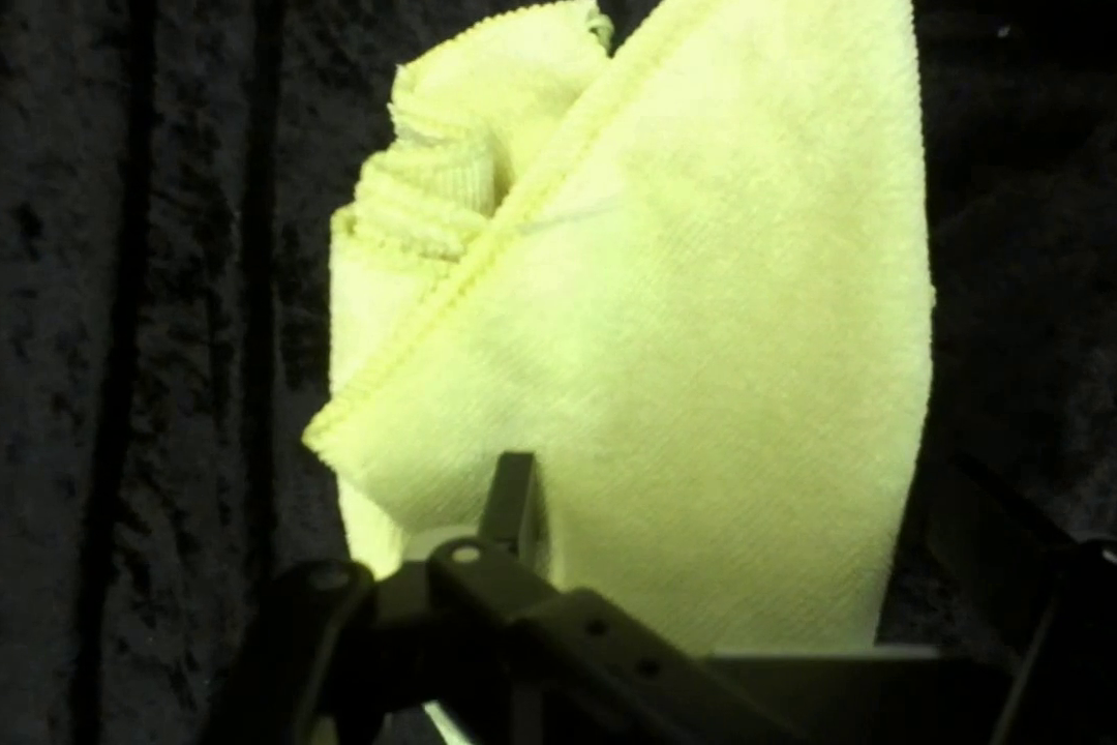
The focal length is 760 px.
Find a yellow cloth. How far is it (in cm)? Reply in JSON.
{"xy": [634, 280], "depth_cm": 15.1}
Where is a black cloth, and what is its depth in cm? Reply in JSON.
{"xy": [160, 127], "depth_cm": 19.3}
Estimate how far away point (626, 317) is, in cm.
15.1
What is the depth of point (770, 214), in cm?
15.1
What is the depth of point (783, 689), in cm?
9.0
